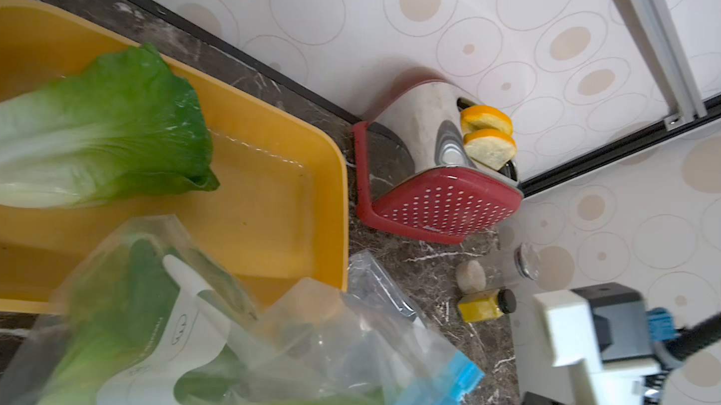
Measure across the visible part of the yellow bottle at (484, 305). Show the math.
Actual span: about 10.8 cm
Edges: (460, 311), (515, 299)
Apparent span = sqrt((515 - 460)^2 + (311 - 299)^2) = 56 px
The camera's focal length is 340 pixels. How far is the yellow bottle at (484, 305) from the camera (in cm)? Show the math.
Distance from the camera = focal length * actual span / apparent span = 340 * 10.8 / 56 = 65.6 cm
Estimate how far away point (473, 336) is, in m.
0.70
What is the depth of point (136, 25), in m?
0.40
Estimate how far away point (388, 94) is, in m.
0.62
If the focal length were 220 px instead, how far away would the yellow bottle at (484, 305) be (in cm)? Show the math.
Distance from the camera = focal length * actual span / apparent span = 220 * 10.8 / 56 = 42.4 cm
